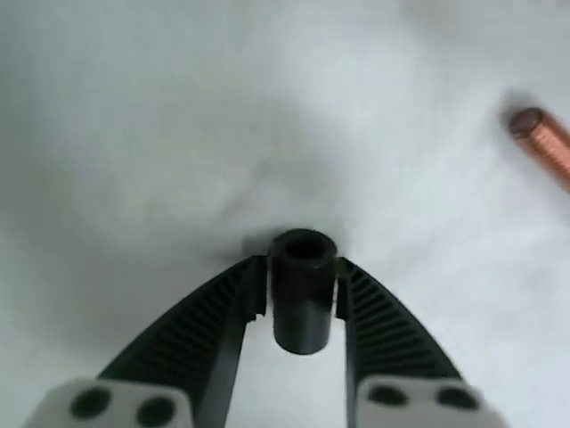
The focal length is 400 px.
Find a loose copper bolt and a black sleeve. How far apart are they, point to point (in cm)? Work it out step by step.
Loose copper bolt: pixel (543, 139), depth ≈ 9.8 cm
Black sleeve: pixel (303, 300), depth ≈ 11.7 cm
Offset in the image plane ≈ 7.3 cm
Depth offset = 11.7 − 9.8 = 1.9 cm
Total distance = √(offset in the image plane² + depth offset²) = √(7.3² + 1.9²) = 7.5 cm
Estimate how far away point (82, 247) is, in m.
0.121
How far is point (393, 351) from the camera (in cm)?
9.0
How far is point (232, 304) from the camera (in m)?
0.106
